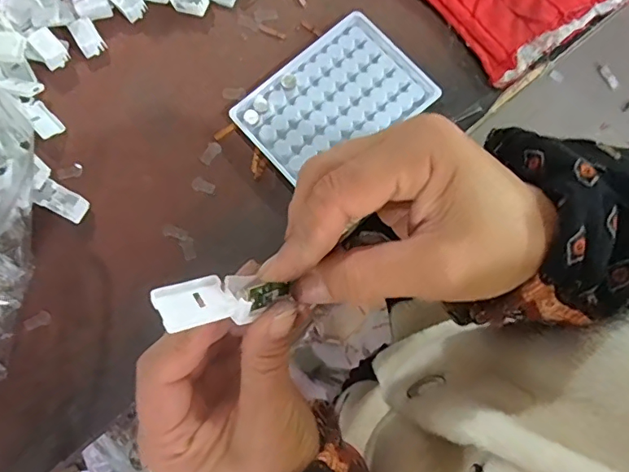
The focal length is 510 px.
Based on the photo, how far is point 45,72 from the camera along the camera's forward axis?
0.39 m

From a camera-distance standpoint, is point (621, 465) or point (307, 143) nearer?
point (621, 465)

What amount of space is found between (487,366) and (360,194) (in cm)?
14.7

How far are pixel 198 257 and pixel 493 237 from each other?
0.23 metres

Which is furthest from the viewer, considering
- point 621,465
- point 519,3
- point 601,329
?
point 519,3

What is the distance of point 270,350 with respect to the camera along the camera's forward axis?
0.21 metres

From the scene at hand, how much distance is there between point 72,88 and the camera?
15.26 inches

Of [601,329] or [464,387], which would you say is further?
[464,387]

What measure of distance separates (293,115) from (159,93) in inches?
4.11

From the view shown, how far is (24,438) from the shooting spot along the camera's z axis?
333 millimetres

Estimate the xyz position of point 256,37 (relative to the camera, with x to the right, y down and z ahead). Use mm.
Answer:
(-45, -154, 398)

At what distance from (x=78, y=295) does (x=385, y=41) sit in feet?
0.95

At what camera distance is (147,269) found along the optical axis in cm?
35.7

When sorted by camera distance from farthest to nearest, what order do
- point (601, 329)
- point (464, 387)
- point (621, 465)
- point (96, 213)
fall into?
point (96, 213) > point (464, 387) > point (601, 329) > point (621, 465)

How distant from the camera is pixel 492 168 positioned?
8.02 inches

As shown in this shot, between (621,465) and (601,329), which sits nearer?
(621,465)

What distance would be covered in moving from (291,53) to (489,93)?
0.15m

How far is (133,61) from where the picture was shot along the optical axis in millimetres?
395

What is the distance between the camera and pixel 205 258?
0.36 meters

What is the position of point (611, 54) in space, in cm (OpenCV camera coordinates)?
(69.1, -42.3, 120.3)

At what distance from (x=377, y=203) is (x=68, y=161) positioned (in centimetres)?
27.2

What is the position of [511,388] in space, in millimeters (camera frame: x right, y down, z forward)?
(100, 77, 259)

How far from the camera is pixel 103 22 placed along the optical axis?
0.40m
